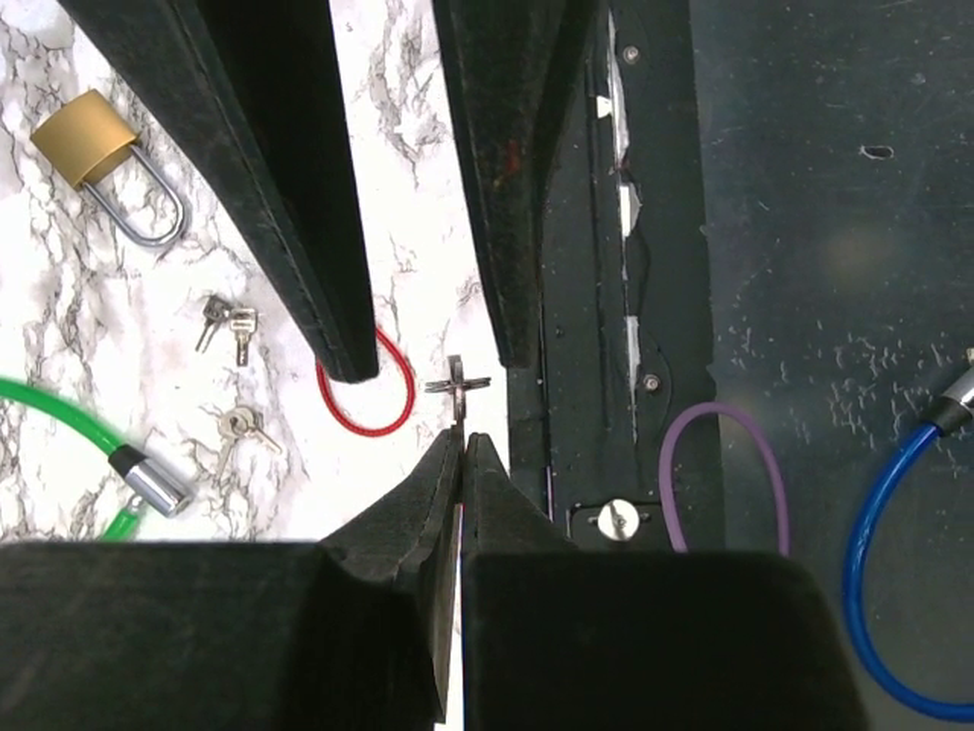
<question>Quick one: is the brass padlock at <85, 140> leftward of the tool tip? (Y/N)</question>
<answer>Y</answer>
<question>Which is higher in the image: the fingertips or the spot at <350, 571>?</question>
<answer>The fingertips</answer>
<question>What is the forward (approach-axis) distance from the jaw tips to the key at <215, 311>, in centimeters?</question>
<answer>About 22.1 centimeters</answer>
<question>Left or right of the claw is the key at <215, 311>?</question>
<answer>Left</answer>
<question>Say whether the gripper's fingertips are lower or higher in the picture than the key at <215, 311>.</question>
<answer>Lower</answer>
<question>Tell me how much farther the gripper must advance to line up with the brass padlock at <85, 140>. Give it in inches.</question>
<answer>About 11.8 inches</answer>
